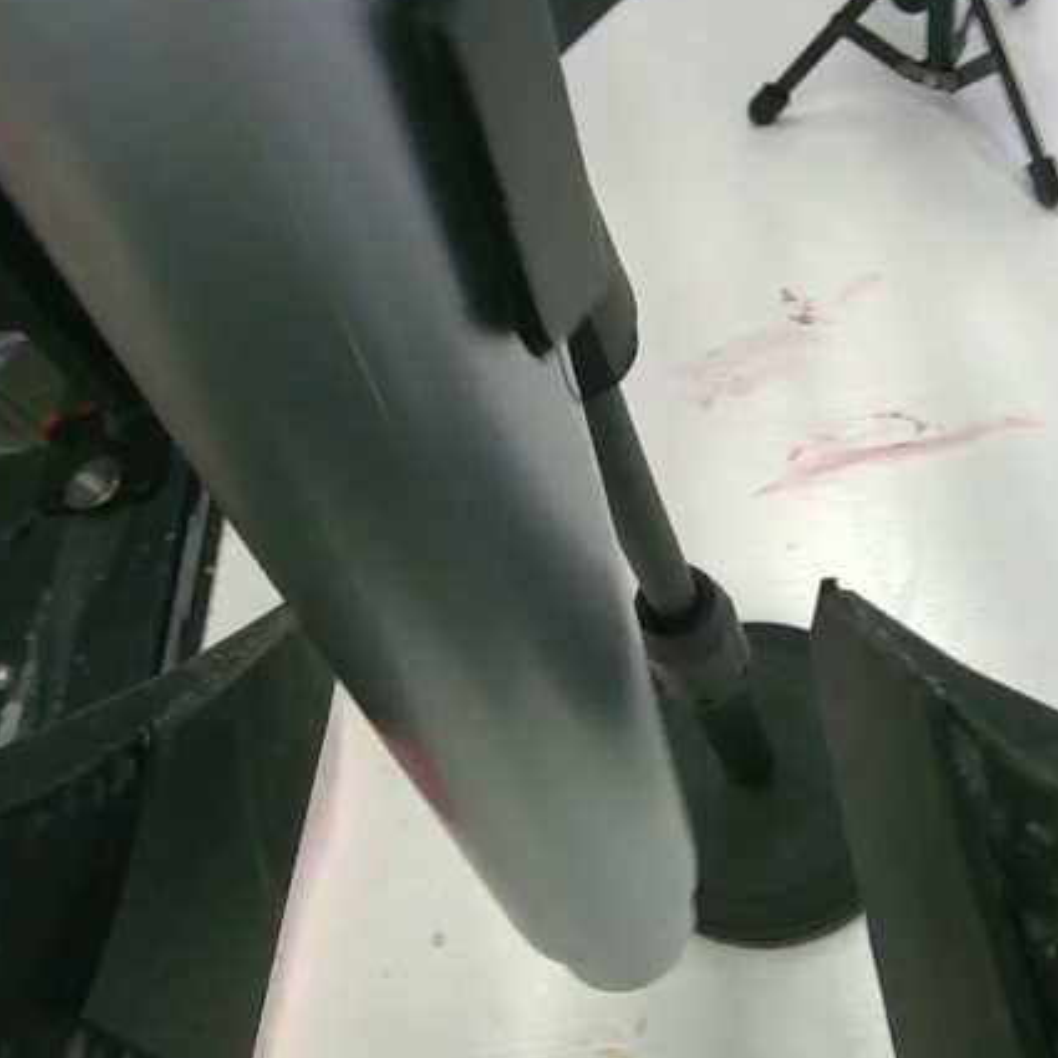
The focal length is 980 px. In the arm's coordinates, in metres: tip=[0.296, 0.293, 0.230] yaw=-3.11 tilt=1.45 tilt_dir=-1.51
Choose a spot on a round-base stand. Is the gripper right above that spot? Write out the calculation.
Round-base stand: at (775, 884)
Spot straight below the gripper: (574, 614)
Offset right in the image ≈ 0.015 m
Offset up in the image ≈ -0.002 m
Image right, in the arm's axes = (cos(yaw), sin(yaw)) = (cos(-3.11), sin(-3.11)) = (-1.000, -0.032)
Image up, in the arm's axes = (-sin(yaw), cos(yaw)) = (0.032, -1.000)
Move = offset right × image right + offset up × image up = 0.015 × (-1.000, -0.032) + (-0.002) × (0.032, -1.000) = (-0.015, 0.002) m
Goal = tip + move = (0.296, 0.293) + (-0.015, 0.002) = (0.281, 0.295) m
Distance to move = √((-0.015)² + 0.002²) = 0.015 m
Lined up (within 0.02 m)? 0.015 < 0.02, so yes
